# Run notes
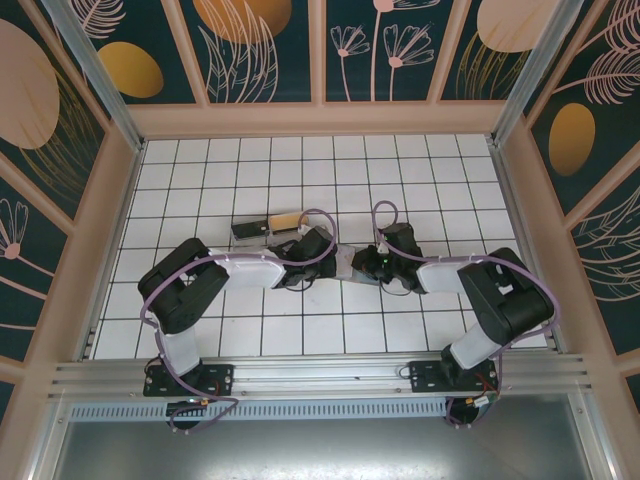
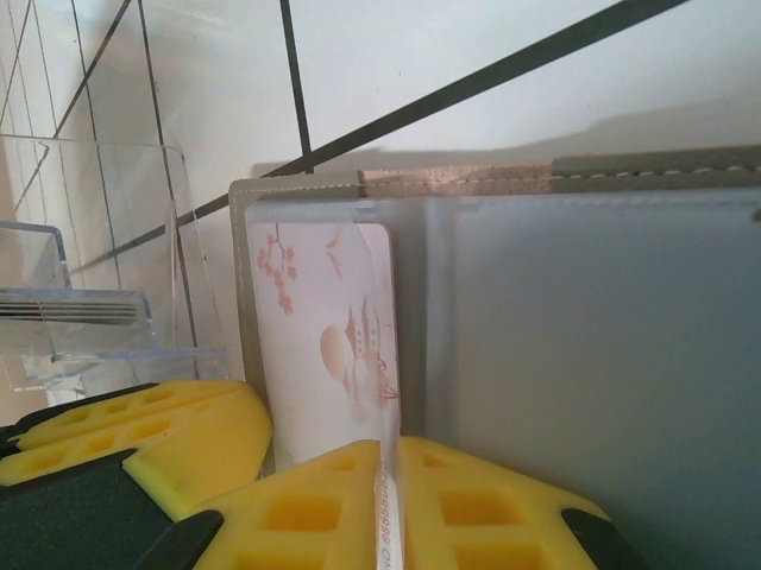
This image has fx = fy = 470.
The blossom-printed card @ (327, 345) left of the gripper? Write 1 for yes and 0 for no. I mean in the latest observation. 1
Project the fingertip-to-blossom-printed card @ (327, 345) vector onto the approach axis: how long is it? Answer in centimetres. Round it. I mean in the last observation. approx. 2 centimeters
